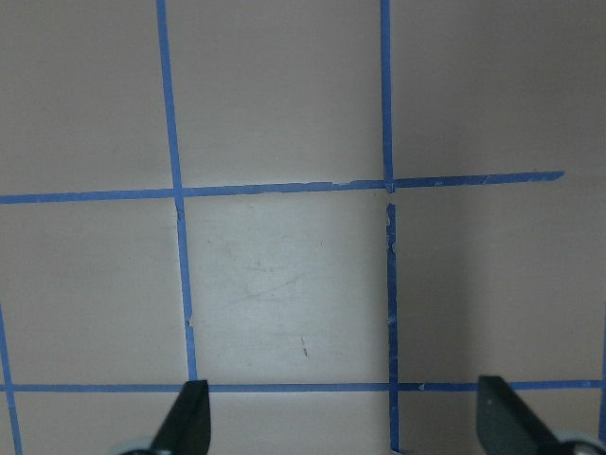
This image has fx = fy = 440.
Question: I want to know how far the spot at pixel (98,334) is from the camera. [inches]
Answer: 21.0 in

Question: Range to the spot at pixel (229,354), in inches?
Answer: 20.7 in

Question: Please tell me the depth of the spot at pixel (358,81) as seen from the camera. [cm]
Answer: 47.1 cm

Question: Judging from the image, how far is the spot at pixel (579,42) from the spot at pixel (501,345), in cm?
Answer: 33.4 cm

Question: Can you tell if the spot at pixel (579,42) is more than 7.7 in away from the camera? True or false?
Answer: true

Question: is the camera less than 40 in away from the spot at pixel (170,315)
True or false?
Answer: true

